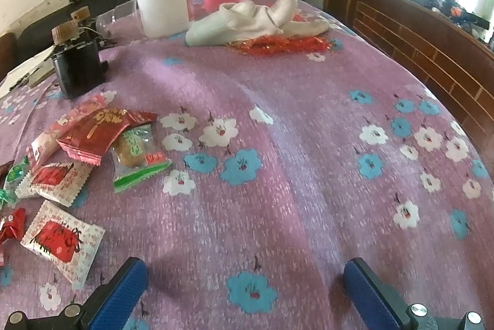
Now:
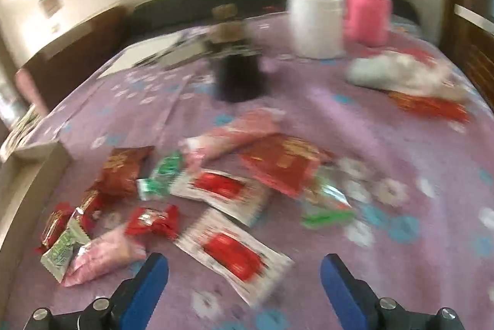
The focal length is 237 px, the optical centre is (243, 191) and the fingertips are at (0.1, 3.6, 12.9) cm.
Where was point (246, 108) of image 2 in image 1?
[85, 99]
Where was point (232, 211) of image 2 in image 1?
[55, 196]
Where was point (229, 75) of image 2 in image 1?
[67, 73]
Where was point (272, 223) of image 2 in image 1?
[91, 197]
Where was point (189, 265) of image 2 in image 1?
[33, 261]
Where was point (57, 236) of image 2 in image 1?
out of view
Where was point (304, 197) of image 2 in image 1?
[117, 162]
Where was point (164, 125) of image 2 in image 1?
[20, 138]
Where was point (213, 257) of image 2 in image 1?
[42, 245]
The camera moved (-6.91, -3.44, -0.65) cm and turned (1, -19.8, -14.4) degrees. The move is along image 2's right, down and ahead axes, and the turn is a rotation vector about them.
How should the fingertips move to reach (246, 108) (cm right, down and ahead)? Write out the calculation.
In image 1: (85, 99)
Lens distortion: too large to triangulate
Estimated depth ~ 25.3 cm
Right of the camera ~ 0.4 cm
Down from the camera ~ -9.2 cm
From the fingertips = (right, down, depth) - fingertips = (0.4, -9.2, 25.3) - (0.1, 3.6, 12.9) = (0.3, -12.8, 12.4) cm
Would the fingertips close on that exact spot? no
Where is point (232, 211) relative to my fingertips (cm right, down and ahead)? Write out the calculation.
In image 1: (55, 196)
Lens distortion: too large to triangulate
Estimated depth ~ 16.9 cm
Right of the camera = (x - centre x) * depth / focal length = (232 - 243) * 16.9 / 237 = -0.8 cm
Down from the camera = (y - centre y) * depth / focal length = (211 - 191) * 16.9 / 237 = 1.4 cm
From the fingertips = (right, down, depth) - fingertips = (-0.8, 1.4, 16.9) - (0.1, 3.6, 12.9) = (-0.9, -2.2, 4.0) cm
Would the fingertips close on that exact spot? no
